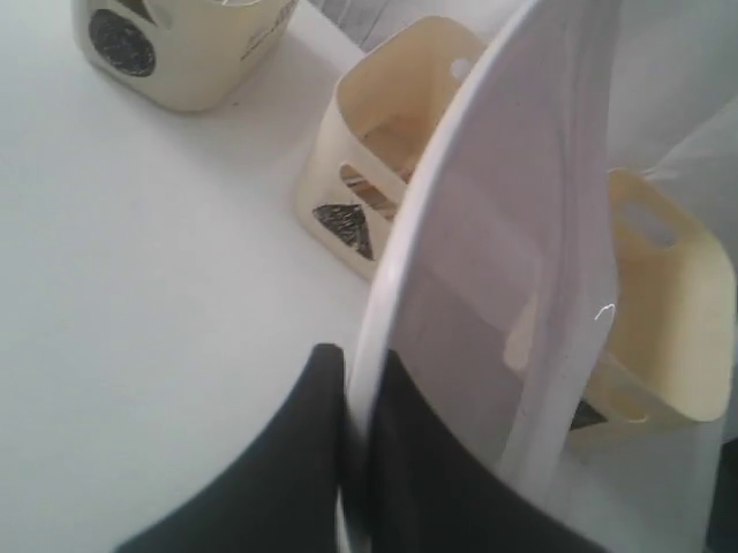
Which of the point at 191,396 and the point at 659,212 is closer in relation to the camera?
the point at 191,396

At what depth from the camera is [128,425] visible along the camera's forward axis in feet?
1.423

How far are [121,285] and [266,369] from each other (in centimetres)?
14.5

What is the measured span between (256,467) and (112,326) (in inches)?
17.38

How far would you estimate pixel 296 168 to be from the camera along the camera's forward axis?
0.658 meters

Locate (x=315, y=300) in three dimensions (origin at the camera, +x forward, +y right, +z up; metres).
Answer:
(0.564, -0.052, -0.049)

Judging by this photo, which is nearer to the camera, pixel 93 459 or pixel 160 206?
pixel 93 459

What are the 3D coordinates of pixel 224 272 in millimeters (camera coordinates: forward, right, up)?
(542, -136, -21)

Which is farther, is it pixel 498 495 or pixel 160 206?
pixel 160 206

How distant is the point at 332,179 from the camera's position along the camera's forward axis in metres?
0.505

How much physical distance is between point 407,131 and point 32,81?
40.9cm

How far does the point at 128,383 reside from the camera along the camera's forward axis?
1.482 ft

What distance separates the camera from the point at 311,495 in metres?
0.071

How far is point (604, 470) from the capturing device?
58.6 centimetres

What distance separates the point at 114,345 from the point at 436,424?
434 millimetres

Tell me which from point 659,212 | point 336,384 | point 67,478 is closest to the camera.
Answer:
point 336,384

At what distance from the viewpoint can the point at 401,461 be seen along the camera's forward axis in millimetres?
81

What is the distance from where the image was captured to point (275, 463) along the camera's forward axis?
0.257 feet

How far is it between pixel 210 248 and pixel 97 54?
236 millimetres

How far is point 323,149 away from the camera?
1.655 ft

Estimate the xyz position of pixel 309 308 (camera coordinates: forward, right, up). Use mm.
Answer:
(555, -56, -57)

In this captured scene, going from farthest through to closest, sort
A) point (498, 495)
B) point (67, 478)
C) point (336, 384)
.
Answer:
1. point (67, 478)
2. point (336, 384)
3. point (498, 495)

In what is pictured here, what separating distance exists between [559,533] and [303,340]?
479 mm
